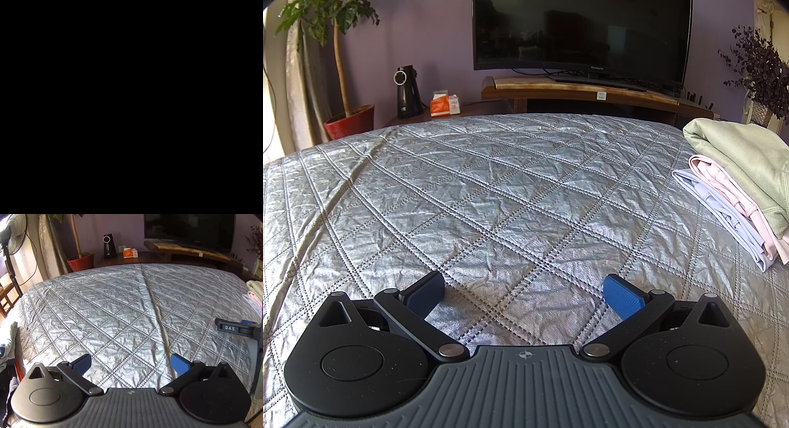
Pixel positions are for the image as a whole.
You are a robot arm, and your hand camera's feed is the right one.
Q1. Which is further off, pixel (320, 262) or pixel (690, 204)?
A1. pixel (690, 204)

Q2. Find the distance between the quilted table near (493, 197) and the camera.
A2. about 23.1 cm

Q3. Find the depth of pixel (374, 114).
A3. about 110.5 cm

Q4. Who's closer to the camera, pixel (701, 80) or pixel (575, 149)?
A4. pixel (575, 149)

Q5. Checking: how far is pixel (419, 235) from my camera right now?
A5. about 18.9 cm

